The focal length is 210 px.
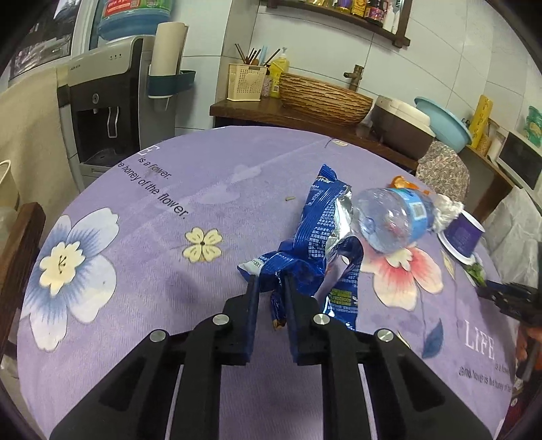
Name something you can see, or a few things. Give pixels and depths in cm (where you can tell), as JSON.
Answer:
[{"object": "clear bottle", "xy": [395, 220]}, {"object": "desk", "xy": [142, 271], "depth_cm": 14.4}, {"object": "blue snack wrapper", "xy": [317, 237], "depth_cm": 13.8}]

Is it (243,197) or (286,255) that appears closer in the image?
(286,255)

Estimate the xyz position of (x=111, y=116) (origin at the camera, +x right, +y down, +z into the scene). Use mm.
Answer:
(-476, -331, 413)

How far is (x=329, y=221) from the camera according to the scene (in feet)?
0.47

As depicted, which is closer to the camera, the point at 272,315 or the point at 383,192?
the point at 272,315

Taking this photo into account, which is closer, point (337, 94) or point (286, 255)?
point (286, 255)

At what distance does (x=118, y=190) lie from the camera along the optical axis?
20.3 cm

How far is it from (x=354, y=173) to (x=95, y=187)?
419mm

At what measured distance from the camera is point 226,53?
0.53 m

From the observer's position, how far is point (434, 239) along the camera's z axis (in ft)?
0.88

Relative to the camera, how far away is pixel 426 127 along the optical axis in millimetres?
513

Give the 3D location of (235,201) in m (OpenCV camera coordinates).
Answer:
(-0.040, -0.029, 0.230)

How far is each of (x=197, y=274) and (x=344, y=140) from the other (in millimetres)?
638

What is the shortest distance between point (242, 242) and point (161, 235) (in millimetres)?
77

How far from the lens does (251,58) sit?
0.61 meters

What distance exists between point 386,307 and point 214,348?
0.17 m

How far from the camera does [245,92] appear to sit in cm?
67.6

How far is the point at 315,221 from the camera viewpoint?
14.6 cm
